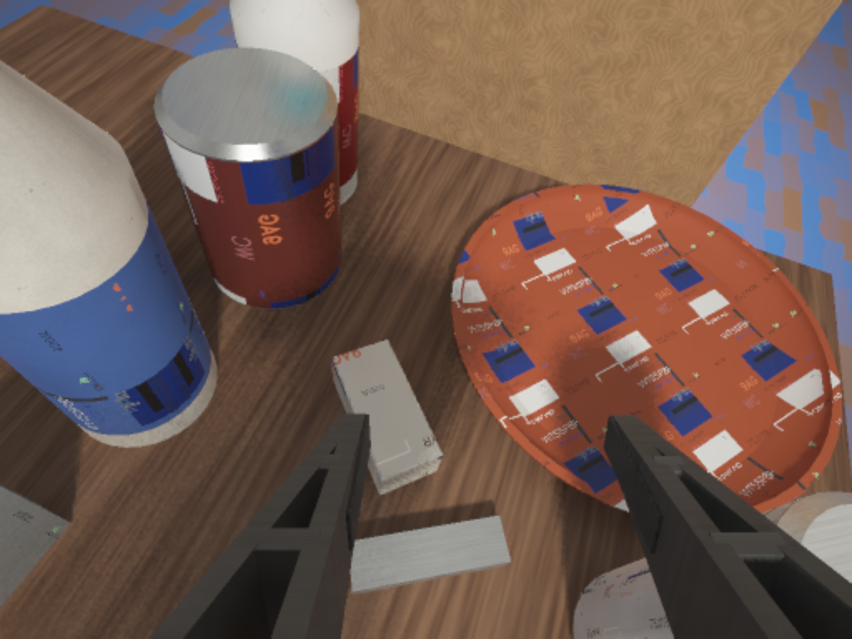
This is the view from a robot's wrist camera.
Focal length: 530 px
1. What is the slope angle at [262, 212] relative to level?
around 90 deg
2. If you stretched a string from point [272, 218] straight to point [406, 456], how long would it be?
around 11.9 cm
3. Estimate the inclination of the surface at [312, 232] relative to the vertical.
around 0 deg
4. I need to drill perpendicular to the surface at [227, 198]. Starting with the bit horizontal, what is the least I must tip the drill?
around 0 deg
